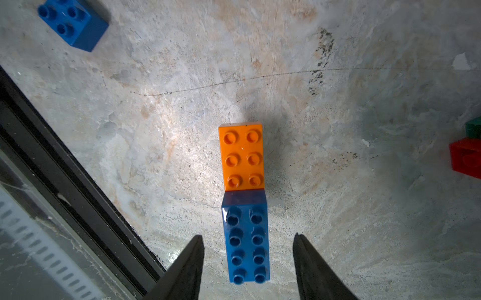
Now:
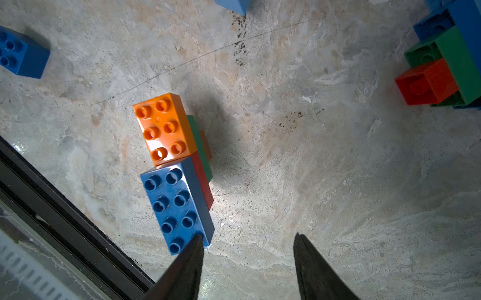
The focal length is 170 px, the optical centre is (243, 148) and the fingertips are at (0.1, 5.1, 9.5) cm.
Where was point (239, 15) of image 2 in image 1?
[326, 43]
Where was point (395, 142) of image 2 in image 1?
[429, 199]
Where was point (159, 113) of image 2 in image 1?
[246, 142]
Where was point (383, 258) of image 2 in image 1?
[386, 293]
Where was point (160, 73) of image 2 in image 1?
[227, 81]
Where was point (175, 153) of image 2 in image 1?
[252, 185]
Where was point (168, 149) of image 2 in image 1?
[245, 179]
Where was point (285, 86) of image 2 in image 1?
[349, 125]
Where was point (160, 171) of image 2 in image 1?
[243, 207]
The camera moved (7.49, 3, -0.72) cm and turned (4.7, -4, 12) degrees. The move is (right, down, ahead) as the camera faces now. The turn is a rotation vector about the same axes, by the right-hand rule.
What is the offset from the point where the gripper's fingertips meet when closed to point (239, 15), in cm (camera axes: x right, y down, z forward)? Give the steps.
Match in image 1: (326, 43)
Lens distortion: small
Corrected for the turn = (326, 43) rotated by (-4.7, 4, -12) degrees = (314, 43)
Parallax in x = 314 - 239 = 75 px
Pixels from centre = 314 - 243 = 71 px
Depth = (focal length · move right - pixels from centre · move ahead) / parallax = (170 · 7.49 - 71 · (-0.72)) / 75 = (1273.3 - (-51.12)) / 75 = 1324.42 / 75 = 17.7 cm
Right of the camera ≈ -0.4 cm
Down from the camera ≈ -13.1 cm
Offset = (right, down, depth) - fingertips = (-0.4, -13.1, 17.7) - (0.1, 5.1, 9.5) = (-0.5, -18.2, 8.2) cm
Would the fingertips close on that exact spot? no
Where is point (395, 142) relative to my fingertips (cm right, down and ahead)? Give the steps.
Match in image 1: (429, 199)
Lens distortion: small
Corrected for the turn = (429, 199) rotated by (-4.7, 4, -12) degrees = (471, 174)
Parallax in x = 471 - 395 = 76 px
Pixels from centre = 471 - 243 = 228 px
Depth = (focal length · move right - pixels from centre · move ahead) / parallax = (170 · 7.49 - 228 · (-0.72)) / 76 = (1273.3 - (-164.16)) / 76 = 1437.46 / 76 = 18.9 cm
Right of the camera = (x - centre x) · depth / focal length = (395 - 243) · 18.9 / 170 = 16.9 cm
Down from the camera = (y - centre y) · depth / focal length = (142 - 148) · 18.9 / 170 = -0.7 cm
Offset = (right, down, depth) - fingertips = (16.9, -0.7, 18.9) - (0.1, 5.1, 9.5) = (16.8, -5.8, 9.4) cm
Would the fingertips close on that exact spot? no
